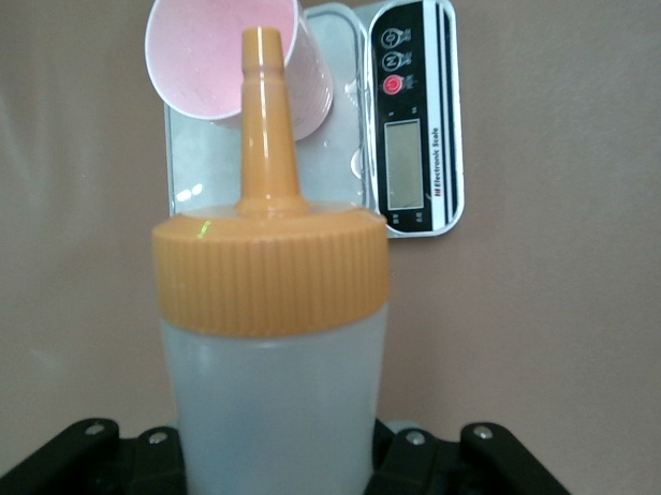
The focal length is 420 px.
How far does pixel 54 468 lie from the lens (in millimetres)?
86

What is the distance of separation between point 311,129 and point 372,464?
194 mm

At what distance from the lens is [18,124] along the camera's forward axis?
393 mm

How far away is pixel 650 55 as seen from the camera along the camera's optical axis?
0.229 metres

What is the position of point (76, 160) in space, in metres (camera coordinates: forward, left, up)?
(0.370, 0.228, 0.079)

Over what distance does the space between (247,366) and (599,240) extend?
24.1 centimetres

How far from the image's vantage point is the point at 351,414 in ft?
0.303

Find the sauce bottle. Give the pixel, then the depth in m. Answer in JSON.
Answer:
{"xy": [273, 396], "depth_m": 0.075}

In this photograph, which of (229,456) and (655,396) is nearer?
(229,456)

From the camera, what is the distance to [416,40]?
0.251 m

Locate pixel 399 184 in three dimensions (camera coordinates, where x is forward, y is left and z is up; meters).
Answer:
(0.257, -0.043, 0.039)

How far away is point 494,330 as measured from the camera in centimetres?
26.1

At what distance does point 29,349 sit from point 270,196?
1.436 ft

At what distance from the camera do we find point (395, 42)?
10.03 inches

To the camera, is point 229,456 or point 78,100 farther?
point 78,100

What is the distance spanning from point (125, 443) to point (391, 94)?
0.227 m

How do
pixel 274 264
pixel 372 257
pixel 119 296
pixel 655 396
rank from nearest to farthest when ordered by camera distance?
pixel 274 264, pixel 372 257, pixel 655 396, pixel 119 296

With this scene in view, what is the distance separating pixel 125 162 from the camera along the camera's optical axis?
35.3 cm
